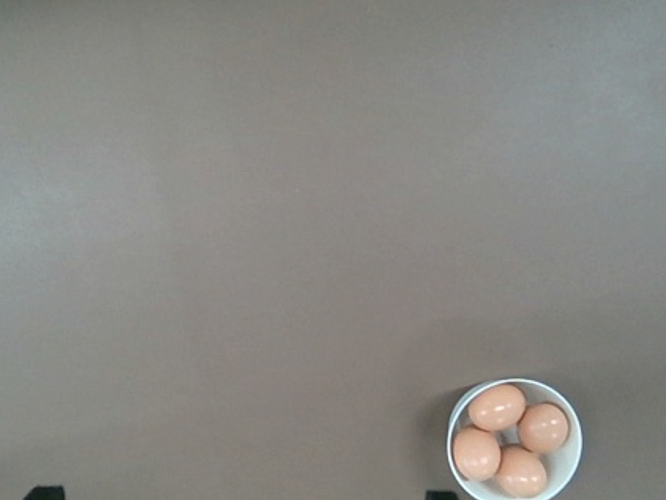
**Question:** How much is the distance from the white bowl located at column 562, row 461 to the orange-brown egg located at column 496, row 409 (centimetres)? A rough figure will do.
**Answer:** 8

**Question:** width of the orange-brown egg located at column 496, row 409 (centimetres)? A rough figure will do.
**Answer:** 5

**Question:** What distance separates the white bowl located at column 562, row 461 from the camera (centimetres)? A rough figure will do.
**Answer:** 55

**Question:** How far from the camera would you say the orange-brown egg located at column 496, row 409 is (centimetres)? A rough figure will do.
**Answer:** 54

